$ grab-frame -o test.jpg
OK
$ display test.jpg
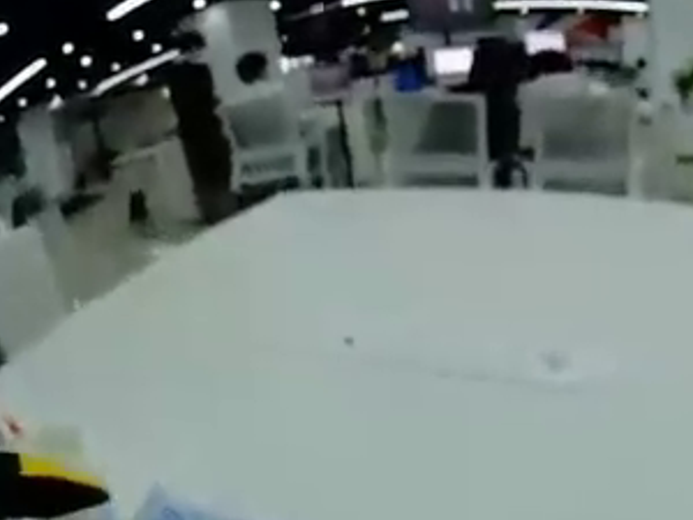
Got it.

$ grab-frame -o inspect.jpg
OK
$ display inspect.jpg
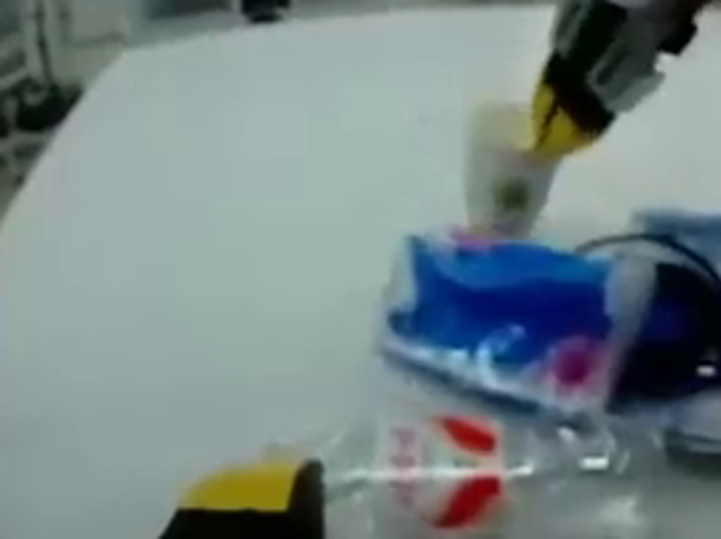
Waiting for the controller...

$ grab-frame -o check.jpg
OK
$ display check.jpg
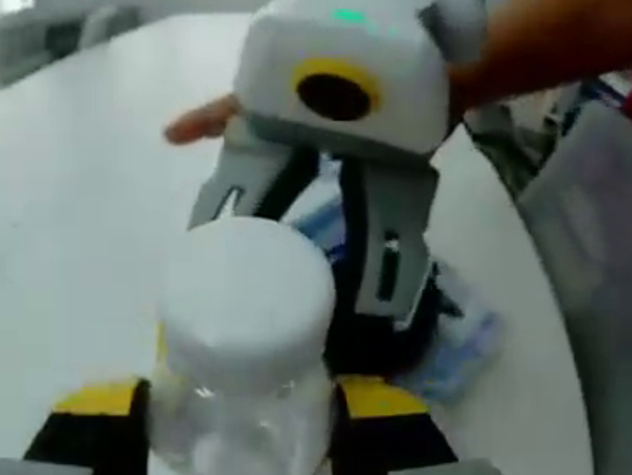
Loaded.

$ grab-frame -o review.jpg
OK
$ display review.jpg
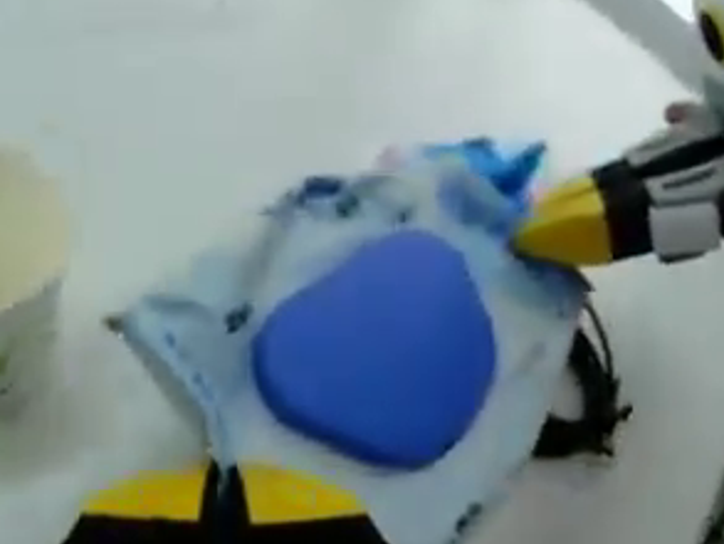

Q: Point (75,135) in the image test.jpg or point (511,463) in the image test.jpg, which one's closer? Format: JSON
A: {"value": "point (511,463) in the image test.jpg"}
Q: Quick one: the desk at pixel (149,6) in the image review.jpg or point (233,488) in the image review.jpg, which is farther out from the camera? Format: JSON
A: {"value": "desk at pixel (149,6) in the image review.jpg"}
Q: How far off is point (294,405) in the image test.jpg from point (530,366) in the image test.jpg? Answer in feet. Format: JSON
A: {"value_ft": 0.7}
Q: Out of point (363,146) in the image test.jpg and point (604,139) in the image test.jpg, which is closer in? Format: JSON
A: {"value": "point (604,139) in the image test.jpg"}
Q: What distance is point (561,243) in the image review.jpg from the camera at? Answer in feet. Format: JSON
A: {"value_ft": 0.7}
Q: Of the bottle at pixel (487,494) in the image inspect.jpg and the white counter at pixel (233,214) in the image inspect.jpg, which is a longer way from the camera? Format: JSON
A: {"value": "white counter"}
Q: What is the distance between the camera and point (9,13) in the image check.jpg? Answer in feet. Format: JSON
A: {"value_ft": 6.4}
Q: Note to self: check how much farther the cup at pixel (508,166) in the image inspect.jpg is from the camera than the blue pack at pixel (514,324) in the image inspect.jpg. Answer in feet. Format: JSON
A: {"value_ft": 0.2}
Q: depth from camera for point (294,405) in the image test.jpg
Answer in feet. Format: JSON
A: {"value_ft": 1.3}
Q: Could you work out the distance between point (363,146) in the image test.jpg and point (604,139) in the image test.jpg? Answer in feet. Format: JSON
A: {"value_ft": 7.8}
